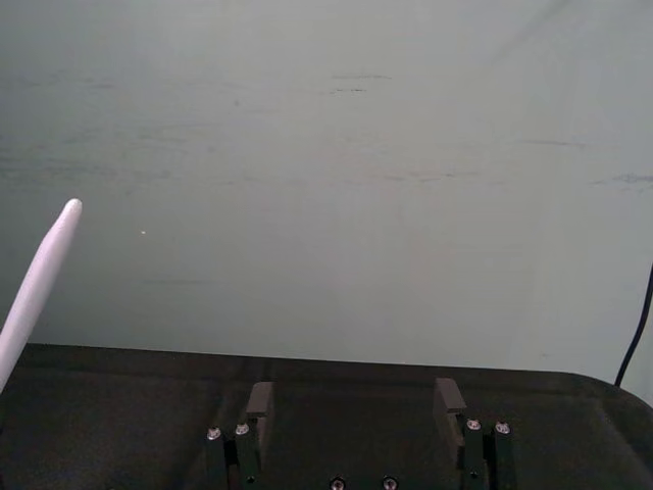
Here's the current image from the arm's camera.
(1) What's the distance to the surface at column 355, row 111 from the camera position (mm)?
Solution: 613
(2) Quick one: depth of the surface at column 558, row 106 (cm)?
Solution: 59.2
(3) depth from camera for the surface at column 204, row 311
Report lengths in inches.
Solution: 28.8
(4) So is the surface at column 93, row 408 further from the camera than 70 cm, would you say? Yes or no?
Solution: No.
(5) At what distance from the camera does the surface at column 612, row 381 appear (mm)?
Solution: 717
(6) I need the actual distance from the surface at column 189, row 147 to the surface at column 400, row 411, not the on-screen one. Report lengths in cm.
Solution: 52.0
